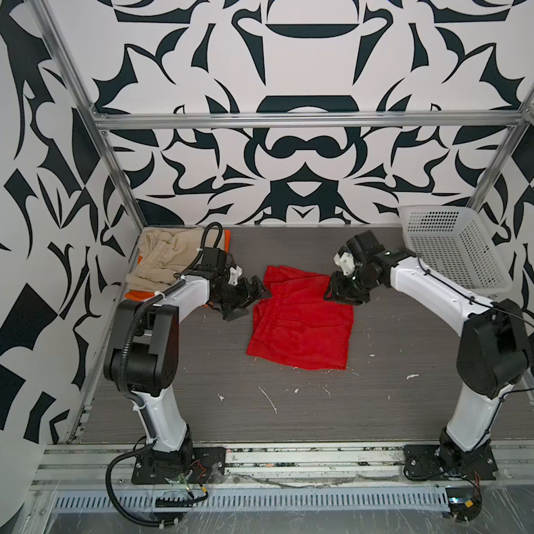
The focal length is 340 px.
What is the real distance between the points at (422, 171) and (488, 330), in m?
0.763
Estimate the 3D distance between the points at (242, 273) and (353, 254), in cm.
33.7
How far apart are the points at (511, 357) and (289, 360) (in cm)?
52.2
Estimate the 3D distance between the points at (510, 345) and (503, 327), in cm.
2.7
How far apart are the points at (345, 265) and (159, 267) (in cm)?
57.1
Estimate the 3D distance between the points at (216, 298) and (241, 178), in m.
0.479
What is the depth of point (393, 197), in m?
1.205
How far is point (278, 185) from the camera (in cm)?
115.5
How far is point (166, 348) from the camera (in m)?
0.508
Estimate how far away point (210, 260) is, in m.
0.808
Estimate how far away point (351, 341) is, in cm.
95.7
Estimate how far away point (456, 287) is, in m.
0.564
